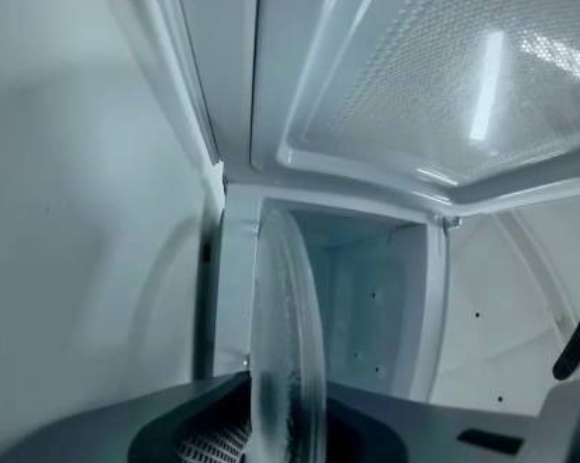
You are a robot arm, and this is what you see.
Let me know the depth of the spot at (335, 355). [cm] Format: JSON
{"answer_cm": 37.8}

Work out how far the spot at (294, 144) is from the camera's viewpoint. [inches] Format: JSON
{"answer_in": 5.1}

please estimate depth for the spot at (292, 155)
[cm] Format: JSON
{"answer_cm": 13.5}

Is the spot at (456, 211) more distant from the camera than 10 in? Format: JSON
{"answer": false}

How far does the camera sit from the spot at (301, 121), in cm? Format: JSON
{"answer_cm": 10.7}

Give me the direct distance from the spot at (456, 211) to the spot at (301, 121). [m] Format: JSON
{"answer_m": 0.176}

